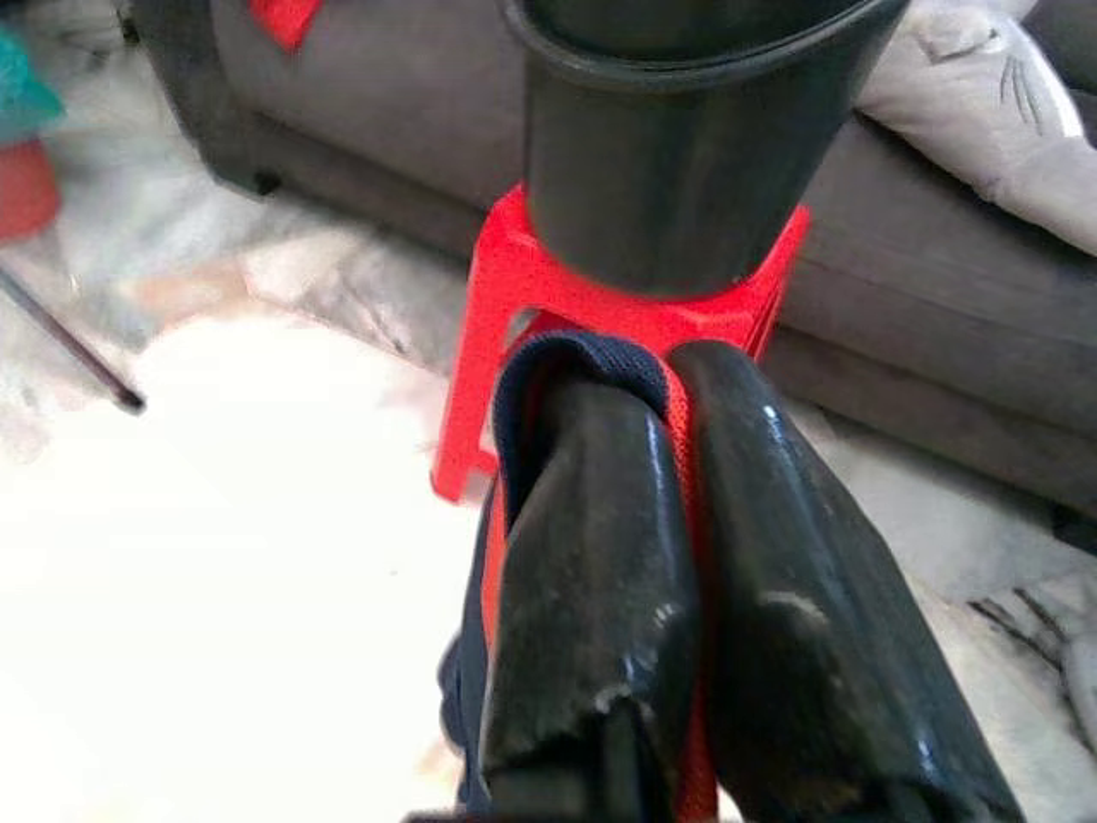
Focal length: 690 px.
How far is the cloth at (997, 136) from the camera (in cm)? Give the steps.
True span: about 14.9 cm
Edge pixels: (966, 181), (1049, 65)
Span in the image = sqrt((1049 - 966)^2 + (181 - 65)^2) = 143 px
Distance from the camera = focal length * true span / span in the image = 690 * 14.9 / 143 = 71.9 cm
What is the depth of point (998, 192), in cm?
72.6
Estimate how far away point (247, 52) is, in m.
0.979
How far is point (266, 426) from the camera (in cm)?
96.8
